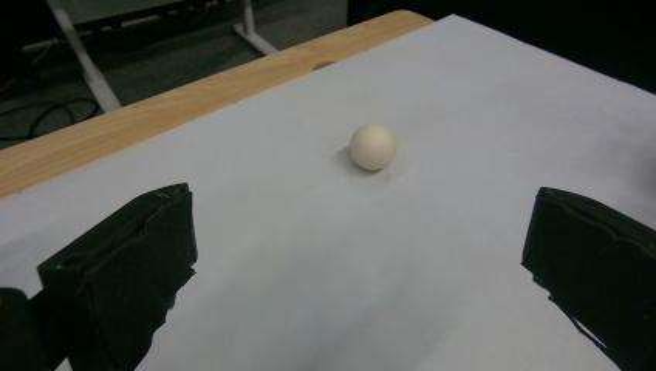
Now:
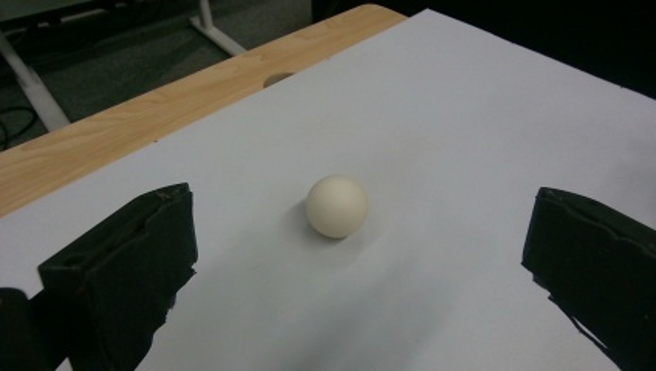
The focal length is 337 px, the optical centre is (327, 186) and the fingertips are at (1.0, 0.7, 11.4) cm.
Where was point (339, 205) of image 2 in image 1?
[375, 143]
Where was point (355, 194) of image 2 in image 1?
[387, 135]
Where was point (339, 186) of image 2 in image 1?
[376, 130]
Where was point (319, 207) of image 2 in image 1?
[360, 144]
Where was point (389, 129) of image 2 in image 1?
[414, 102]
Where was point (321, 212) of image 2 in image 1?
[361, 148]
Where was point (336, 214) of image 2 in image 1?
[373, 148]
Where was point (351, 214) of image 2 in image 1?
[385, 149]
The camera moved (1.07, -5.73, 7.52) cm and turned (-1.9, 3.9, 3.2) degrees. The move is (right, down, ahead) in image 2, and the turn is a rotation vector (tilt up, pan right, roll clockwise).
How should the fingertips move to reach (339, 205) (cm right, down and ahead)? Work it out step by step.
In image 1: (375, 143)
Lens distortion: small
With the camera's turn undone = (375, 143) rotated by (1.9, -3.9, -3.2) degrees = (349, 130)
Shift in y = 130 - 205 = -75 px
Pixels from centre = 130 - 186 = -56 px
Depth = (focal length · move down - pixels from centre · move ahead) / shift = (337 · (-5.73) - (-56) · 7.52) / (-75) = (-1931.01 - (-421.12)) / (-75) = -1509.89 / (-75) = 20.1 cm
Right of the camera = (x - centre x) · depth / focal length = (339 - 327) · 20.1 / 337 = 0.7 cm
Down from the camera = (y - centre y) · depth / focal length = (205 - 186) · 20.1 / 337 = 1.1 cm
From the fingertips = (right, down, depth) - fingertips = (0.7, 1.1, 20.1) - (1.0, 0.7, 11.4) = (-0.3, 0.4, 8.7) cm
If I closed now, would that point be between the fingertips? no
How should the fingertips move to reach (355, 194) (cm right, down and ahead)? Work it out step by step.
In image 1: (387, 135)
Lens distortion: small
With the camera's turn undone = (387, 135) rotated by (1.9, -3.9, -3.2) degrees = (361, 121)
Shift in y = 121 - 194 = -73 px
Pixels from centre = 121 - 186 = -65 px
Depth = (focal length · move down - pixels from centre · move ahead) / shift = (337 · (-5.73) - (-65) · 7.52) / (-73) = (-1931.01 - (-488.8)) / (-73) = -1442.21 / (-73) = 19.8 cm
Right of the camera = (x - centre x) · depth / focal length = (355 - 327) · 19.8 / 337 = 1.6 cm
Down from the camera = (y - centre y) · depth / focal length = (194 - 186) · 19.8 / 337 = 0.5 cm
From the fingertips = (right, down, depth) - fingertips = (1.6, 0.5, 19.8) - (1.0, 0.7, 11.4) = (0.6, -0.2, 8.4) cm
If I closed now, would that point be between the fingertips? no
